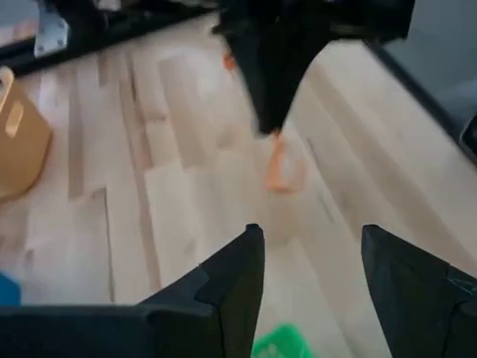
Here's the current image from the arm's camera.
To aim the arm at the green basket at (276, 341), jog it 2 cm to the left and 11 cm down.
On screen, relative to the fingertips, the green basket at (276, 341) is lower.
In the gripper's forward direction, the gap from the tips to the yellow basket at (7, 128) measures 23 cm.
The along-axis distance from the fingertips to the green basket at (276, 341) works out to 6 cm.
